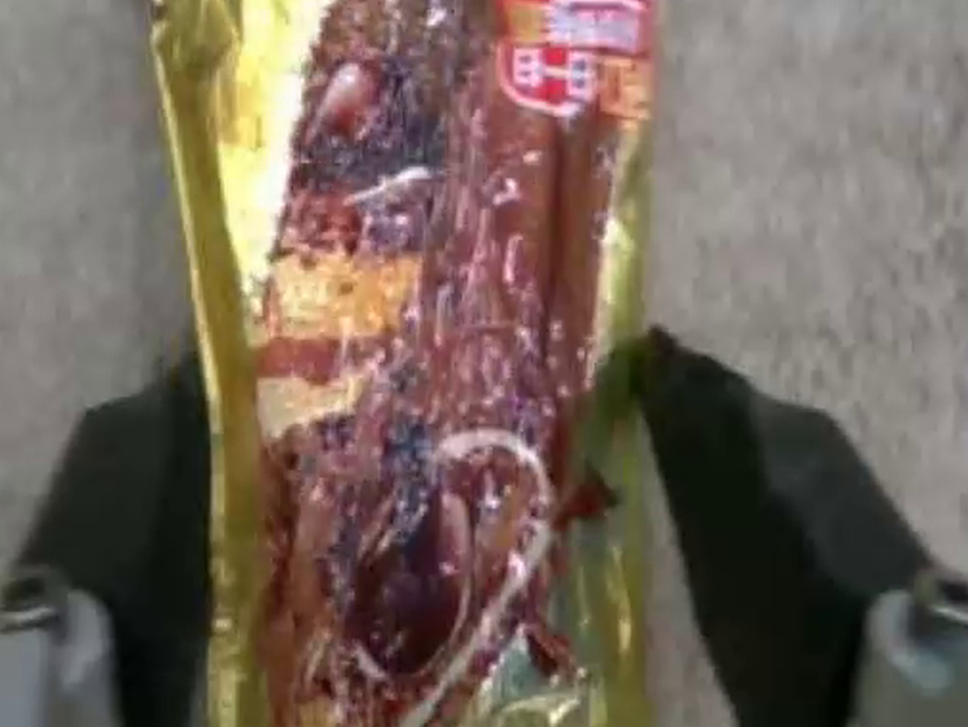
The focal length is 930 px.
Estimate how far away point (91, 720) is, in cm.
8.1
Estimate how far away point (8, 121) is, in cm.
12.7
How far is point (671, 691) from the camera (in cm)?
13.1
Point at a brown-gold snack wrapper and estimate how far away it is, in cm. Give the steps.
Pixel: (422, 296)
Edges: (206, 368), (643, 364)
Size in the image = √((643 - 206)² + (368 - 364)²) = 437 px
Real size ≈ 5.7 cm
Depth = focal length × real size / size in the image = 930 × 5.7 / 437 = 12.1 cm
